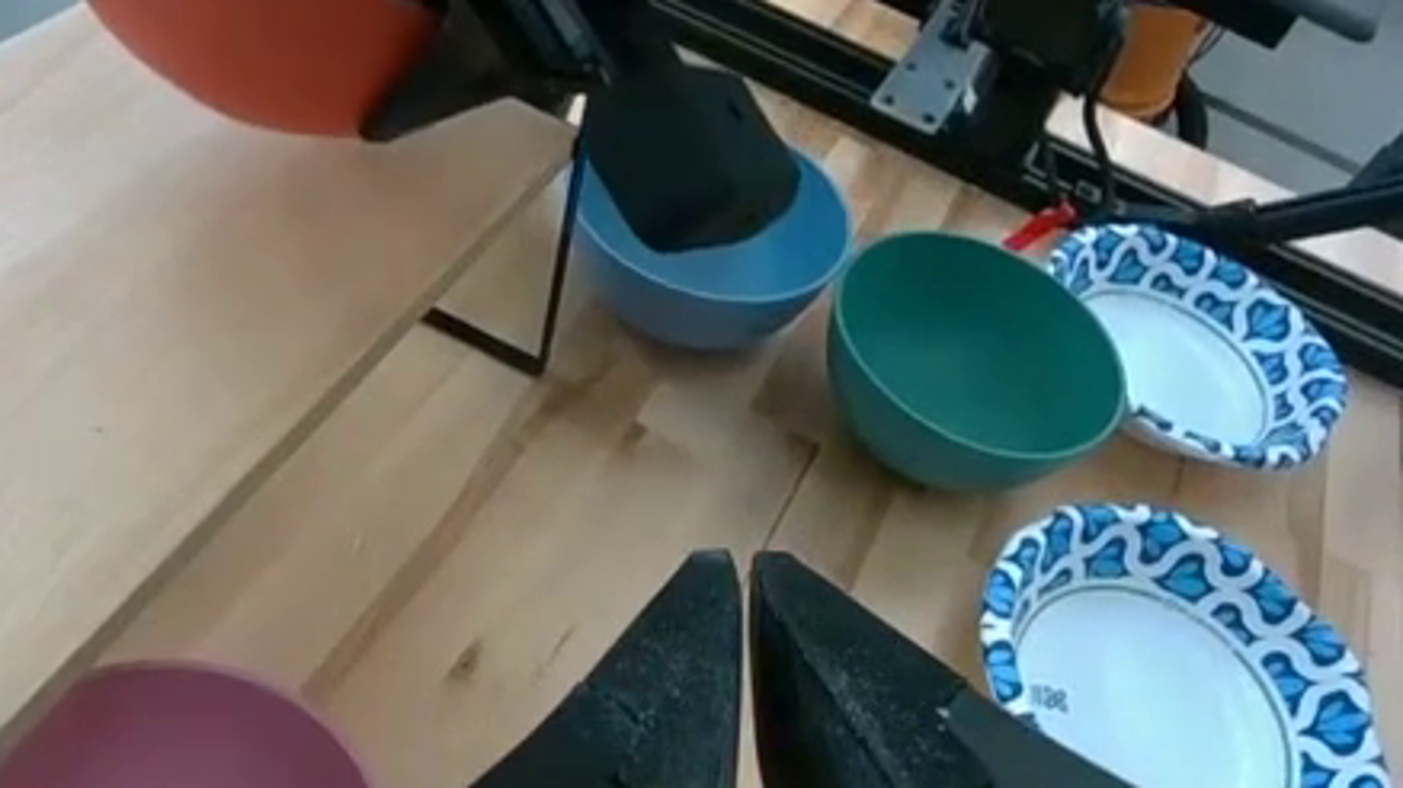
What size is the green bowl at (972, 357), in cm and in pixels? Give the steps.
True size ≈ 14.8 cm
Edge pixels: (828, 361), (1119, 361)
Apparent size = 1119 - 828 = 291 px
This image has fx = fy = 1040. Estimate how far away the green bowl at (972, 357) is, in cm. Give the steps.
Distance = focal length * true size / apparent size = 1040 * 14.8 / 291 = 52.9 cm
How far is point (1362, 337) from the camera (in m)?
0.661
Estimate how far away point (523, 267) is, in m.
0.569
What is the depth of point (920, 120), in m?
0.703
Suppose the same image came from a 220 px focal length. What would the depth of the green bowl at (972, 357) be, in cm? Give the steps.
Distance = focal length * true size / apparent size = 220 * 14.8 / 291 = 11.2 cm
